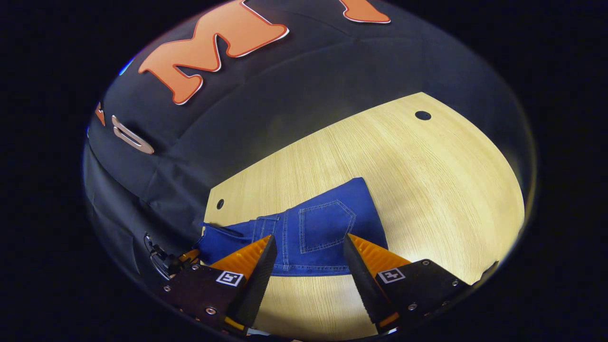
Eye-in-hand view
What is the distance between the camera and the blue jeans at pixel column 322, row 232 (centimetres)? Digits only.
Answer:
29.7
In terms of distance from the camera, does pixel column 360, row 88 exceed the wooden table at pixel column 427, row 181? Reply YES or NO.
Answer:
YES.
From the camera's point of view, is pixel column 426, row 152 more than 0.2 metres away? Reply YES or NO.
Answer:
YES.
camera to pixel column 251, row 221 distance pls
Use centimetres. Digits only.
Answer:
42.0
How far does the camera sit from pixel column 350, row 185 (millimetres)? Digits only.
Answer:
337
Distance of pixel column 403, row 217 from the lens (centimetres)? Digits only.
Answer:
24.5
